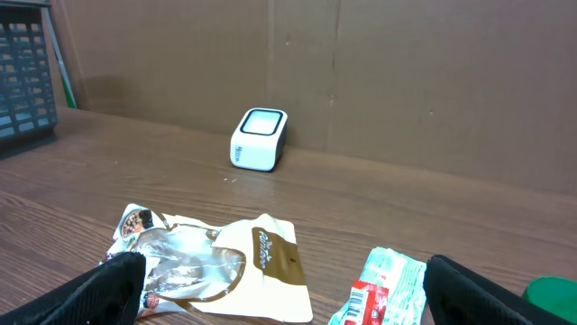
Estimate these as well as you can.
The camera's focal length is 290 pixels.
**How far to the side of the end effector does the teal packet @ 388,280 lie (inches)?**
4.0 inches right

**Would a 4 inches advance of the TCP along its approach vector fall short of the teal packet @ 388,280? Reply YES or NO.**
YES

